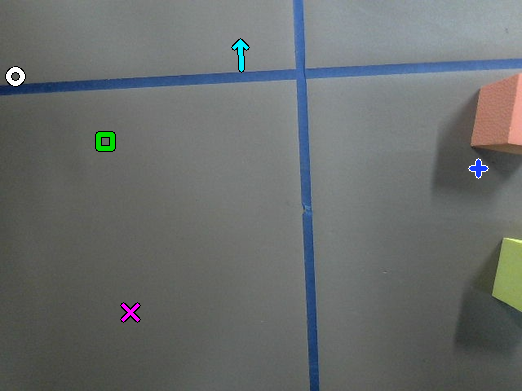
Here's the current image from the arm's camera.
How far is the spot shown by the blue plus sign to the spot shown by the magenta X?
about 38.3 cm
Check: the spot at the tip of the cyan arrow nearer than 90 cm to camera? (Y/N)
Y
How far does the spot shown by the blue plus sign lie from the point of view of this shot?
about 38.2 cm
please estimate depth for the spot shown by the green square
about 37.7 cm
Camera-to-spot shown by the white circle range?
about 37.2 cm
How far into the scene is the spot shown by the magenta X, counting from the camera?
about 38.9 cm
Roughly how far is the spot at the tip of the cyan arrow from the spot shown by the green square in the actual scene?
about 16.7 cm
